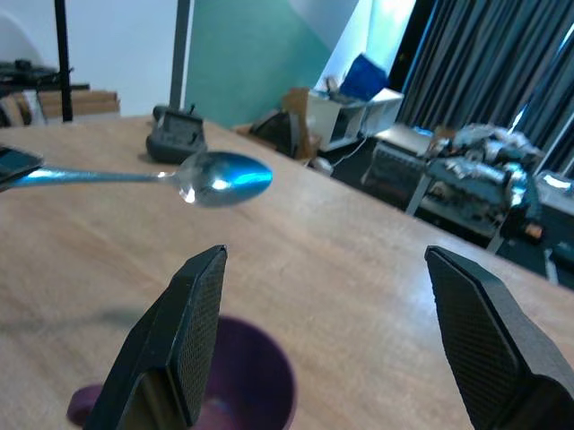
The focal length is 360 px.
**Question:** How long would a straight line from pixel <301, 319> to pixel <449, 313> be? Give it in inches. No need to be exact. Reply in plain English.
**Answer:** Roughly 10 in in a straight line.

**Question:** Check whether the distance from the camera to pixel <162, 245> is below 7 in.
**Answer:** no

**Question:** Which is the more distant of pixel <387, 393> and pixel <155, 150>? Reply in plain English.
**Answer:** It's pixel <155, 150>.

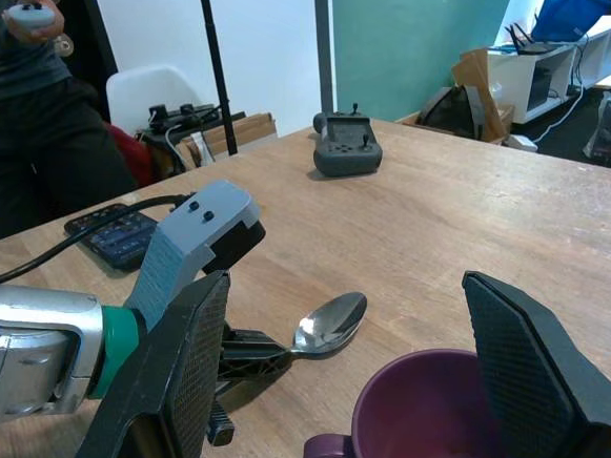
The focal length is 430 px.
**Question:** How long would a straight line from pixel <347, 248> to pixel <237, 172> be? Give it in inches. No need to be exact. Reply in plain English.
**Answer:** Roughly 11 in in a straight line.

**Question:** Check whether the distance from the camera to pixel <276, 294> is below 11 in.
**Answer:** no

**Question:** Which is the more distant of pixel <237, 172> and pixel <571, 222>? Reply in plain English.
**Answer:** It's pixel <237, 172>.

